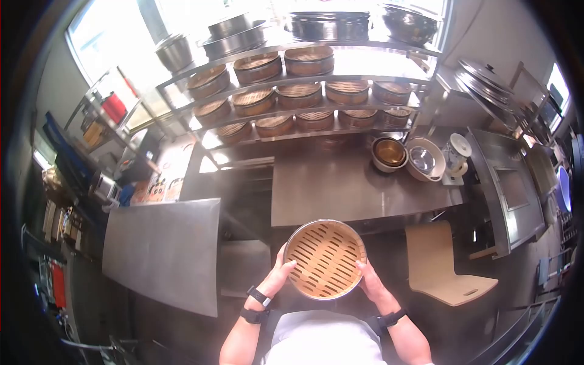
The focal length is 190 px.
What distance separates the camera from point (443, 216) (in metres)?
1.245

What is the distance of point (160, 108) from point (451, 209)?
239.8 centimetres

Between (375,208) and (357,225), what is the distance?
3.597ft

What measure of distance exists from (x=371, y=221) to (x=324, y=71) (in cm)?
93.4

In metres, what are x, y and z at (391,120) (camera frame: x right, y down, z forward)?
(0.481, -0.332, 0.873)

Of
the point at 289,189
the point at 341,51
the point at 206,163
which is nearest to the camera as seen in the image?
the point at 341,51

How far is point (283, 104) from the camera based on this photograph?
2.593 ft

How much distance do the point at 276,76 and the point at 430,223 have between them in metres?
1.251

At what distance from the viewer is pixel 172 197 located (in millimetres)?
966

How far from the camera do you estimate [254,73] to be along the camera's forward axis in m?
0.618

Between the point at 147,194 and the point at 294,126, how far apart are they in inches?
45.54

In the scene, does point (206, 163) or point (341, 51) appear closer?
point (341, 51)

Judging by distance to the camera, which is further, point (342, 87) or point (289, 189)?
point (289, 189)

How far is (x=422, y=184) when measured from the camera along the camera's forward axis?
915 mm

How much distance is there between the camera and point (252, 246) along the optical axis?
1690 millimetres

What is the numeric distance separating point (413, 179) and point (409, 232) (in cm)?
32.7

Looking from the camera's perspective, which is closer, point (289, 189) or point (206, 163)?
point (206, 163)

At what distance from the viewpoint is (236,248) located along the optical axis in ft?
5.262

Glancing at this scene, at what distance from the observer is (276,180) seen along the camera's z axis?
1.381 metres

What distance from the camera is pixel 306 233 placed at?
49.5 cm

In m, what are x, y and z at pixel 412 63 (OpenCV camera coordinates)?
(0.595, -0.640, 0.715)

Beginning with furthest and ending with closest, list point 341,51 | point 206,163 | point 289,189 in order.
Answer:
point 289,189, point 206,163, point 341,51

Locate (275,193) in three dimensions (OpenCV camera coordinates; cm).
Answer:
(-19.8, 8.7, 146.2)
